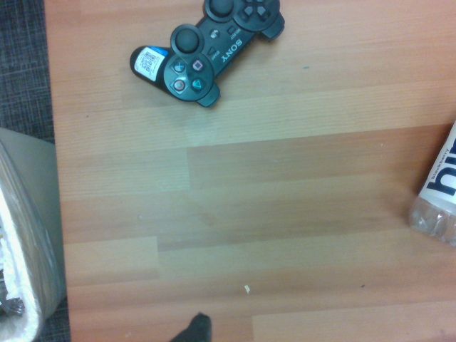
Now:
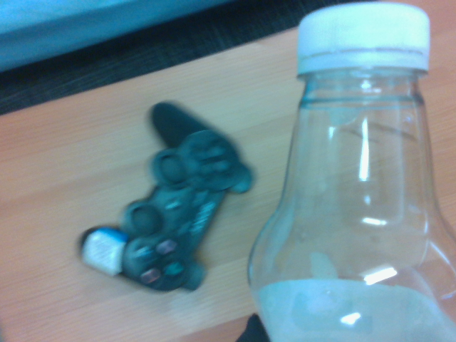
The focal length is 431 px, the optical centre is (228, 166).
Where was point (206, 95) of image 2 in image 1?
out of view
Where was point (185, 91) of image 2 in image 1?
out of view
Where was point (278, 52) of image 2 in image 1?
out of view
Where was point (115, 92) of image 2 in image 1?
out of view
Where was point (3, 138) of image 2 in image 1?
out of view
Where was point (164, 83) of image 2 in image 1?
out of view
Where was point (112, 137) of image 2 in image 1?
out of view
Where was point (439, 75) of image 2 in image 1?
out of view
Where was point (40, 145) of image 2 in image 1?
out of view
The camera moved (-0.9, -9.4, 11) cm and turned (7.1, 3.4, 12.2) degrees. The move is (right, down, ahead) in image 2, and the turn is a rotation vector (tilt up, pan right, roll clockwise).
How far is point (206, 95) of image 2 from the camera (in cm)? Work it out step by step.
Same point in image 1: out of view, so can't triangulate
Depth ~ 35.4 cm
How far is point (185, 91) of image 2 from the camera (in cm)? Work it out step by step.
Same point in image 1: out of view, so can't triangulate
Depth ~ 35.4 cm
